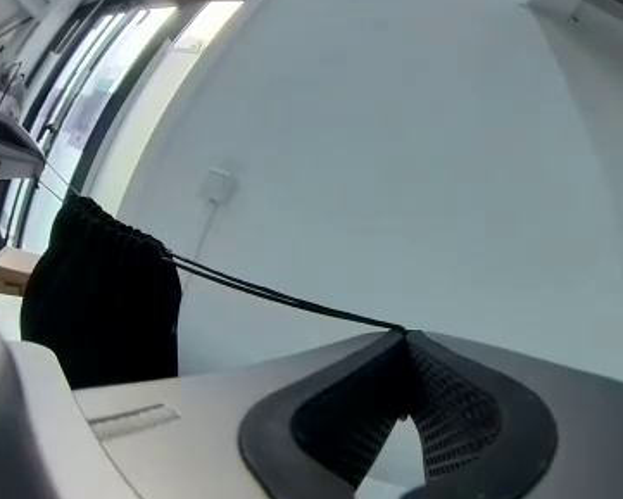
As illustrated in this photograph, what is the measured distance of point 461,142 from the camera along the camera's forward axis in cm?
60.6

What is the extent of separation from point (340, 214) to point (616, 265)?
2.847 ft

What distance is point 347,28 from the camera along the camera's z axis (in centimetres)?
74.3

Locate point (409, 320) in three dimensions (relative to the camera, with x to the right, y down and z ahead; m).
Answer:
(0.235, 0.185, 0.621)

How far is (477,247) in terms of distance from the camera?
581 mm

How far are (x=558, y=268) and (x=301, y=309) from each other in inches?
28.07

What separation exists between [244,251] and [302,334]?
27.3cm

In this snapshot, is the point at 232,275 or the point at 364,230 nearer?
the point at 364,230

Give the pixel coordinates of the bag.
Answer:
[106,296]

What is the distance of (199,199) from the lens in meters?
0.825

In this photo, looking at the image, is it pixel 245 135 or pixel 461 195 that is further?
pixel 245 135

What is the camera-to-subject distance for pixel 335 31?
75.5cm

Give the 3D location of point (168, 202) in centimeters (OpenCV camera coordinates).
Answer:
(-47.6, -13.5, 86.0)

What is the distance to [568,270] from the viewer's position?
0.495 m

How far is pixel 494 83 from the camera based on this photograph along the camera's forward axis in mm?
579

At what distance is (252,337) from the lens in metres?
0.730

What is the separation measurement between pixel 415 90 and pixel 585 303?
2.749ft

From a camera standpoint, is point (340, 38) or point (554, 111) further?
point (340, 38)
